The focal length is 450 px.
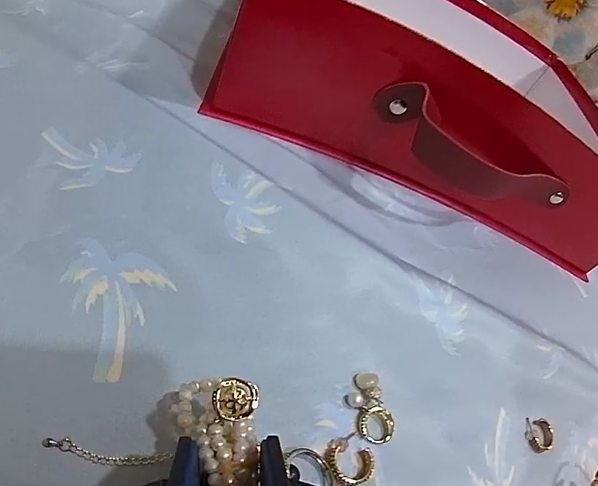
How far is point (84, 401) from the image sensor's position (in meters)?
0.124

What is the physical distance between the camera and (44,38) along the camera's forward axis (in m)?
0.251

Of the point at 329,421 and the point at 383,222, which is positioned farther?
the point at 383,222

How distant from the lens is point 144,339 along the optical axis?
147 millimetres

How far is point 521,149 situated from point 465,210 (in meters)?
0.061

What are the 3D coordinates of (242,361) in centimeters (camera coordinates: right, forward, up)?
(-2.0, 15.6, -4.3)

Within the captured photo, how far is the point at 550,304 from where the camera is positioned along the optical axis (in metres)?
0.276

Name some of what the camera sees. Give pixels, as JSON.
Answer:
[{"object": "pearl strands", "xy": [232, 479]}]

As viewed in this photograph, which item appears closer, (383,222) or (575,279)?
(383,222)

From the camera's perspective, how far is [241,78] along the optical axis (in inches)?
9.25

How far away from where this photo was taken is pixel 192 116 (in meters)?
0.240

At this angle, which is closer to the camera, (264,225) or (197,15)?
(264,225)

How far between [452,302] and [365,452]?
0.101 metres

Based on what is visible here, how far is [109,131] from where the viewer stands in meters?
0.208

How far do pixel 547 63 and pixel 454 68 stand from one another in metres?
0.315

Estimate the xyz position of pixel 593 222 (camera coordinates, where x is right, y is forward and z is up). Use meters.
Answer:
(0.221, 0.283, 0.027)

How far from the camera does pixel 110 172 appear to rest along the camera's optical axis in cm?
19.1

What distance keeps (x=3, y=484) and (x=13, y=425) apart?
19 mm
